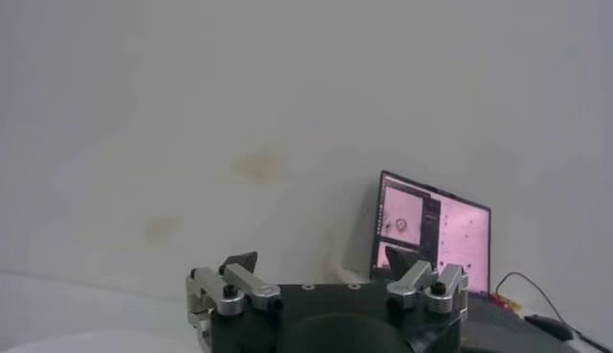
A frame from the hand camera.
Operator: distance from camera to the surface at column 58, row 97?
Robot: 603 mm
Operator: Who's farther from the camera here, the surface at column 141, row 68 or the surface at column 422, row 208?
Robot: the surface at column 422, row 208
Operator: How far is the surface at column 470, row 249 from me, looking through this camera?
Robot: 797 mm
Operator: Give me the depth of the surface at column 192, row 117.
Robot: 665 mm
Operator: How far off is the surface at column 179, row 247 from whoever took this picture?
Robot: 666 mm
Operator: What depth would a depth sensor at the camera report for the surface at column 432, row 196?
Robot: 793 mm
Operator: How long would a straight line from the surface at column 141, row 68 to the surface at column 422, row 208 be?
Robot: 701 mm
